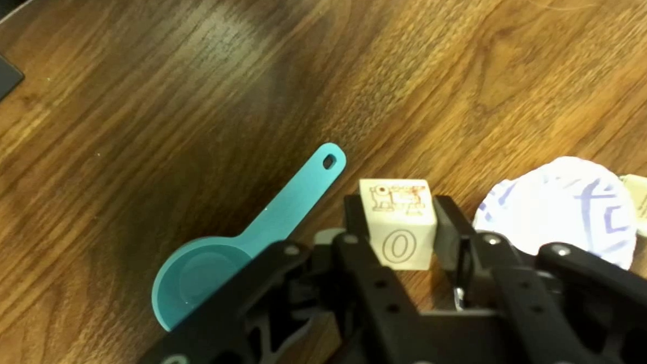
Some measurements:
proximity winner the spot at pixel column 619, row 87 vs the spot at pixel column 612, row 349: the spot at pixel column 612, row 349
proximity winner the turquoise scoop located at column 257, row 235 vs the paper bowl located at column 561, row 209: the turquoise scoop
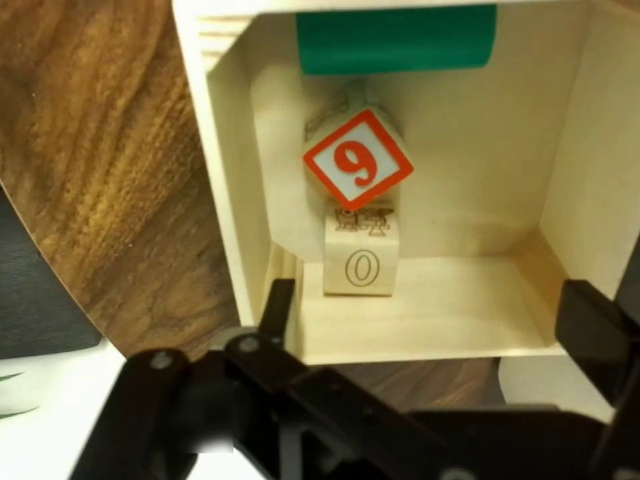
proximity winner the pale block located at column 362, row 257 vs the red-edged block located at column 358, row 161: the red-edged block
